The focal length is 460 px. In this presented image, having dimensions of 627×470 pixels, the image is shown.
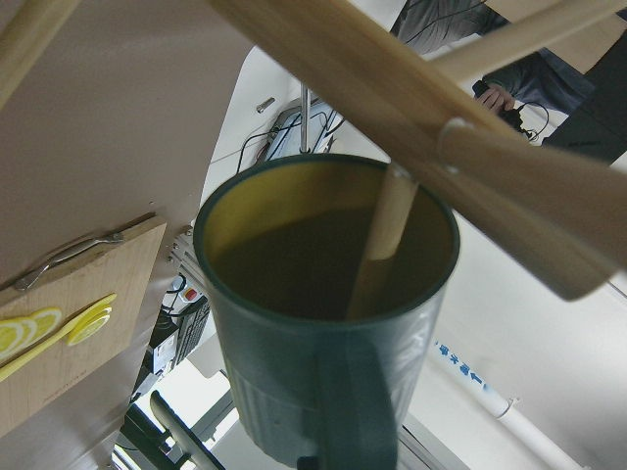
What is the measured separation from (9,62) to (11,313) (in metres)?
0.405

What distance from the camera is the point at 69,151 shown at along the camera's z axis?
0.374 metres

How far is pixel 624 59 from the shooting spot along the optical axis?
76.2 centimetres

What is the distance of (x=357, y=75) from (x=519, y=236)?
0.057m

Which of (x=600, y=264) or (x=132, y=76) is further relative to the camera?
(x=132, y=76)

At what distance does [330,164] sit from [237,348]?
6.6cm

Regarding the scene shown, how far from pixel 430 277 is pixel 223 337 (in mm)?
63

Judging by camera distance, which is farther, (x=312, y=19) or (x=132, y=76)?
(x=132, y=76)

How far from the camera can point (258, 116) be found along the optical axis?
32.95 inches

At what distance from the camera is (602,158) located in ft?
2.789

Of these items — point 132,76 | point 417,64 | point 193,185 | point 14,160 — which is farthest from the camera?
point 193,185

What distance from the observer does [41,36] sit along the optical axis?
12.2 centimetres

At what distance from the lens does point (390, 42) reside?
116 mm

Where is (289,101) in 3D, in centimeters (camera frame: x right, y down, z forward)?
(-4.9, -27.2, 90.6)

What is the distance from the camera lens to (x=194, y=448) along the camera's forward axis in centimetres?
116.5

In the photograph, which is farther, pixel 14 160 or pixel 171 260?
pixel 171 260

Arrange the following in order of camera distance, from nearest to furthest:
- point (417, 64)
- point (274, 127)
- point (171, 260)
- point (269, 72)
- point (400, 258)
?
point (417, 64)
point (400, 258)
point (171, 260)
point (269, 72)
point (274, 127)

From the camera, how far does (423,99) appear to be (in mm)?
113

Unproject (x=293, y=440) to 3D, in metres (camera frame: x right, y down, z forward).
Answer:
(-0.006, 0.058, 0.130)

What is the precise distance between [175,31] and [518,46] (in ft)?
1.058

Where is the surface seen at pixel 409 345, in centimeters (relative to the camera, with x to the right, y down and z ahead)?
(2.3, 2.7, 11.3)

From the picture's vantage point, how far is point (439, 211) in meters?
0.135

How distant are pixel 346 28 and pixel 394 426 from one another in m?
0.096
